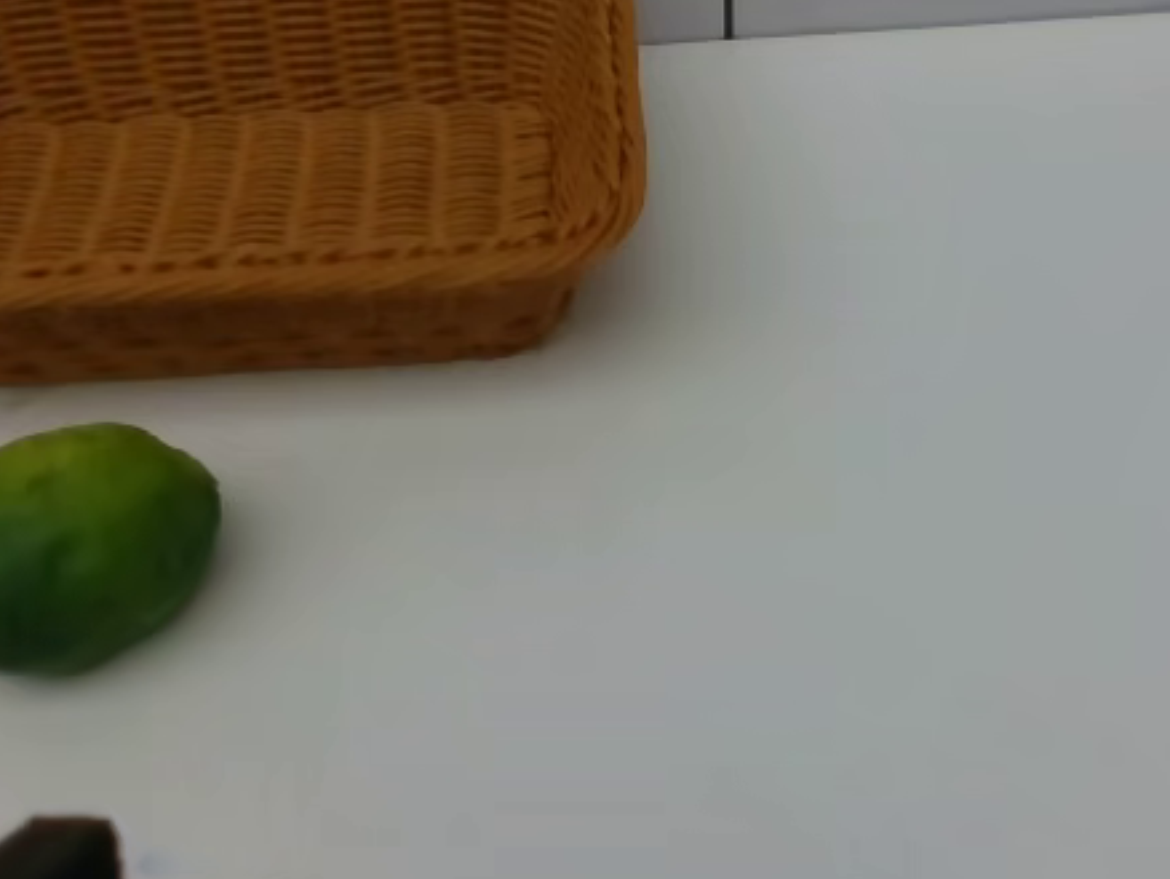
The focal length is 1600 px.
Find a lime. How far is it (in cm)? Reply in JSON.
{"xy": [60, 546], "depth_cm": 43.4}
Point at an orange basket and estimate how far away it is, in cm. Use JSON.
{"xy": [215, 142], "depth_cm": 63.4}
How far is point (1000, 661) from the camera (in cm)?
45.4
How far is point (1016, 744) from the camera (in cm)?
43.5
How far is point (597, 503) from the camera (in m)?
0.504
